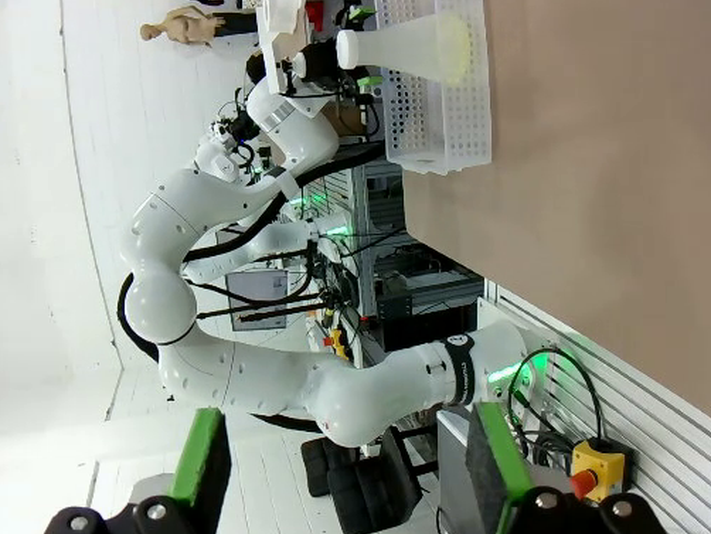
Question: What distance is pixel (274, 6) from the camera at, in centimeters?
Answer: About 181.5 centimeters.

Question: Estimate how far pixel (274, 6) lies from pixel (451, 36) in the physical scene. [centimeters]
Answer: About 149.2 centimeters.

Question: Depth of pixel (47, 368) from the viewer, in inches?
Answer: About 161.4 inches.

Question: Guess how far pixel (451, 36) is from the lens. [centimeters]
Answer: About 58.8 centimeters.

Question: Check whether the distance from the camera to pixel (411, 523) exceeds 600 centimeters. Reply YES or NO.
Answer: NO.

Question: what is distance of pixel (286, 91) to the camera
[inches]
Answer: About 28.7 inches.

